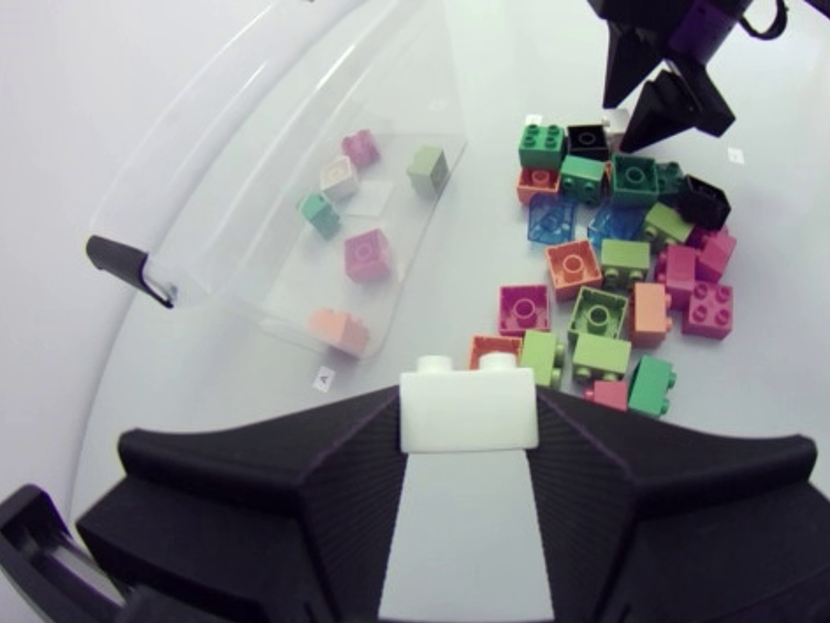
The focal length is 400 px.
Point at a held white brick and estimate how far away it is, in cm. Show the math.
Pixel: (468, 403)
Edges: (467, 370), (467, 451)
Apparent size = 451 - 370 = 81 px
Actual size ≈ 2.0 cm
Depth = focal length × actual size / apparent size = 400 × 2.0 / 81 = 9.9 cm
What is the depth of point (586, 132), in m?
0.311
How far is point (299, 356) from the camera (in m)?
0.298
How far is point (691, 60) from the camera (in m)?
0.205
